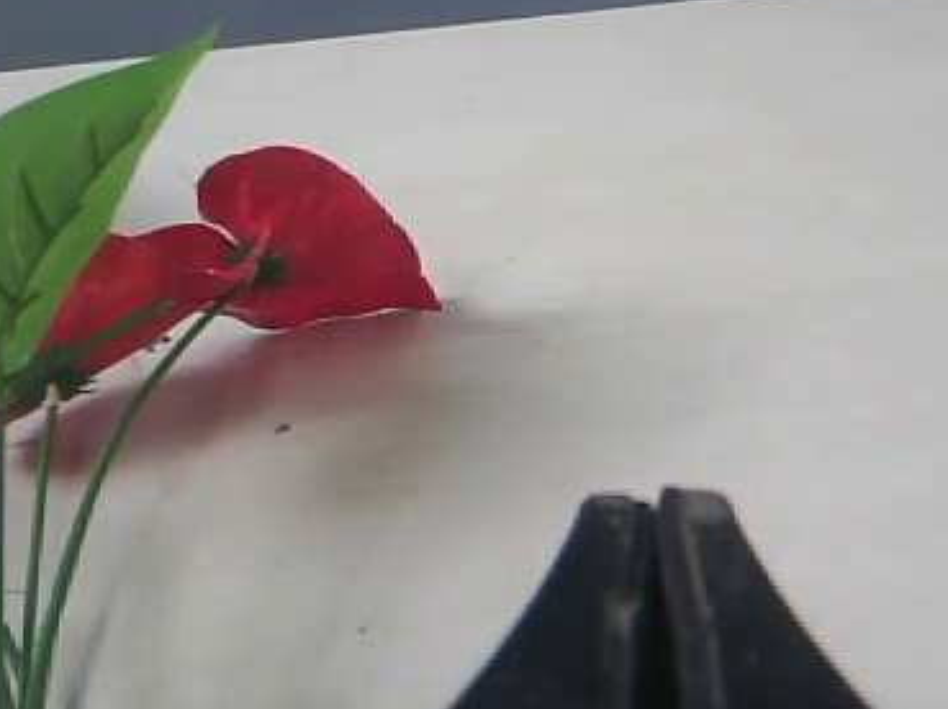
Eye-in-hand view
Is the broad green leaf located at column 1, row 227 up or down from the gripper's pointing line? Down.
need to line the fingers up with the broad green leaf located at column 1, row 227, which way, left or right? Left.
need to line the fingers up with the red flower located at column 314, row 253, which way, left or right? Left.
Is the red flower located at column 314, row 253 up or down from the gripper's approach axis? Down.
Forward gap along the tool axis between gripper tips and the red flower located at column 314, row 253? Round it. 28 cm.
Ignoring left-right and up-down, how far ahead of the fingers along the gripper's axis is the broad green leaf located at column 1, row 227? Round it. 18 cm.
